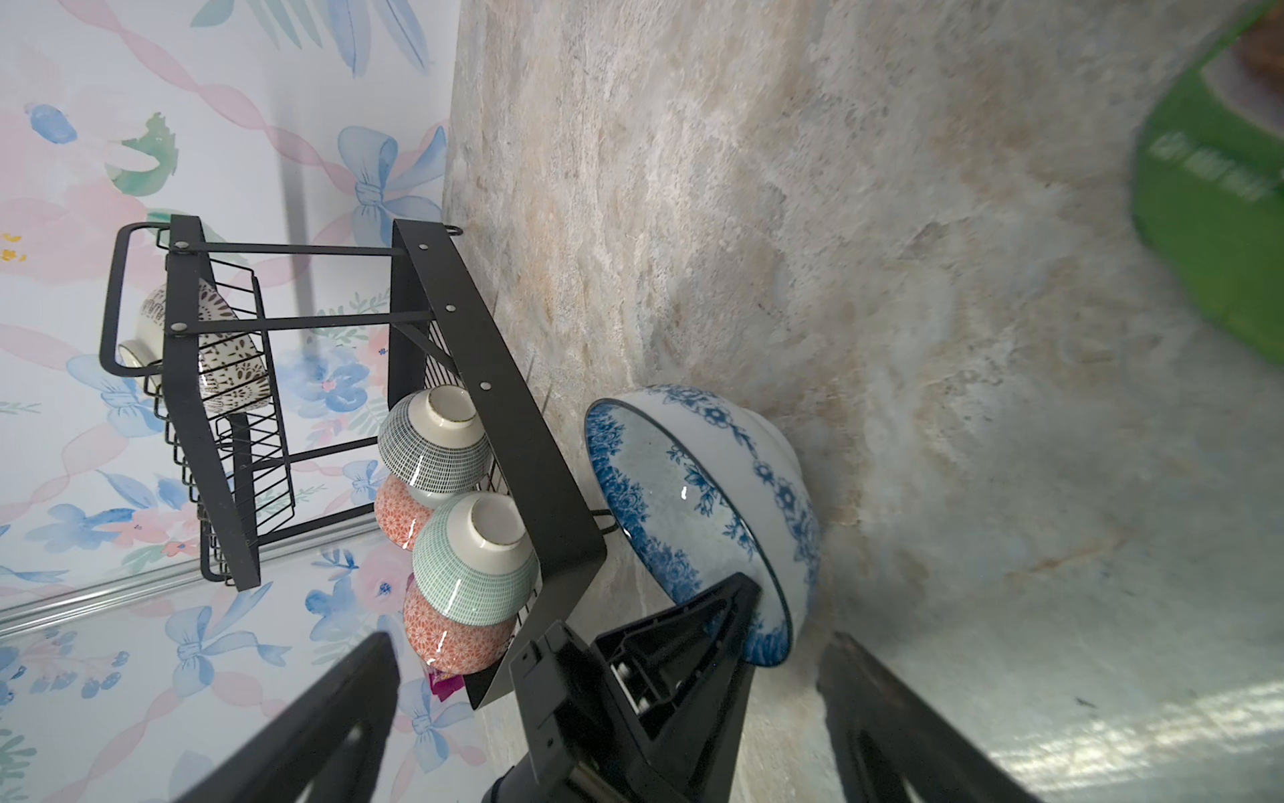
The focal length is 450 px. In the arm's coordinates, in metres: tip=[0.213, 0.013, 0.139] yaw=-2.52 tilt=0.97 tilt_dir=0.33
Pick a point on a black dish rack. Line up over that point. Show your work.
Black dish rack: at (500, 389)
Where the gripper would land: (903, 499)
Offset right in the picture ≈ -0.280 m
Offset up in the picture ≈ -0.001 m
Picture right, in the arm's axes = (cos(yaw), sin(yaw)) = (cos(-2.52), sin(-2.52)) = (-0.813, -0.582)
Picture up, in the arm's axes = (-sin(yaw), cos(yaw)) = (0.582, -0.813)
Move = offset right × picture right + offset up × picture up = -0.280 × (-0.813, -0.582) + (-0.001) × (0.582, -0.813) = (0.227, 0.164) m
Target = tip + move = (0.213, 0.013) + (0.227, 0.164) = (0.440, 0.177) m
Distance to move = √(0.227² + 0.164²) = 0.280 m
Lined up to begin with (within 0.02 m)? 0.280 ≥ 0.02, so no
